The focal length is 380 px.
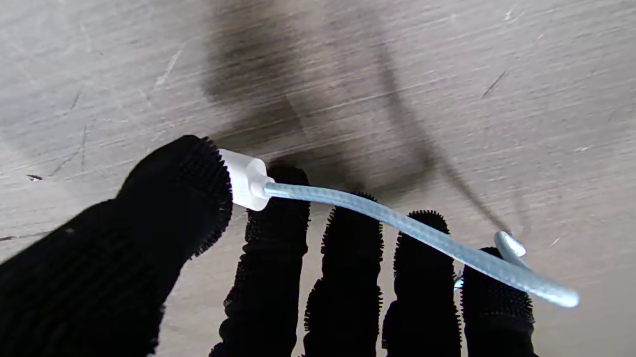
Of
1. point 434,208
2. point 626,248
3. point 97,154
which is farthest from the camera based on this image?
point 626,248

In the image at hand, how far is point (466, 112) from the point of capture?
0.400ft

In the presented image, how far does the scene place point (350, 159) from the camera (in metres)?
0.133

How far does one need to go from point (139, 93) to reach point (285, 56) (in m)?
0.042

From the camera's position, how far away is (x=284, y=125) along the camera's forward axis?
120 mm

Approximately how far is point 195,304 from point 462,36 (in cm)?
18.5

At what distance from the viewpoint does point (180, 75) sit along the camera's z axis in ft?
0.340

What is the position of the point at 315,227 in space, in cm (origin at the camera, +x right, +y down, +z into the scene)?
(-0.1, 2.1, 16.3)

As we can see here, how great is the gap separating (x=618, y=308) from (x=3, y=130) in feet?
1.220

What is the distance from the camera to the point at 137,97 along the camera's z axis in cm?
10.8

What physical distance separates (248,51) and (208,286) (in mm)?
135

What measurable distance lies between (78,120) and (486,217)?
0.521ft

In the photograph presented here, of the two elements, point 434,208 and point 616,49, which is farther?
point 434,208

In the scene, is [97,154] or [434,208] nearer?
[97,154]

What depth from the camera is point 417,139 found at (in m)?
0.129

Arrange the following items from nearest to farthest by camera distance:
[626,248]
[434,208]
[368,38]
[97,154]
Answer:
[368,38] < [97,154] < [434,208] < [626,248]

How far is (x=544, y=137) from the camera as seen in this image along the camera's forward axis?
0.133 metres

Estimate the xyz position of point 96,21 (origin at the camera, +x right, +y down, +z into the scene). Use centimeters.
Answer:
(-5.1, -3.6, 9.1)

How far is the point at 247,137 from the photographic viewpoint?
0.122 m

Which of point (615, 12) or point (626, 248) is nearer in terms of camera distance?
point (615, 12)

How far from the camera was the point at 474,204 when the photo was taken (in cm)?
16.1

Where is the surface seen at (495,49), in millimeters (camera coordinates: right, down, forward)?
(49, -35, 106)
